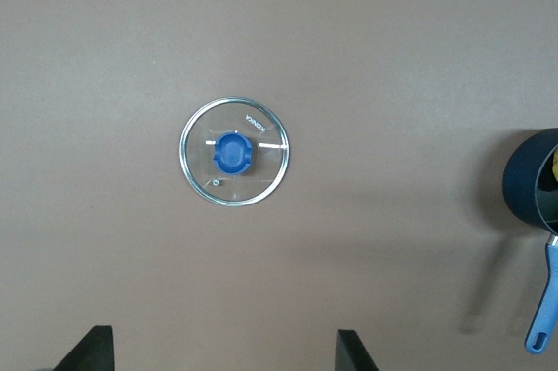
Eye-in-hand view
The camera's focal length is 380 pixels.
the blue knob at x=233, y=148 depth estimate ... 539 millimeters.
required jaw opening for the blue knob at x=233, y=148 ... 52 millimeters.
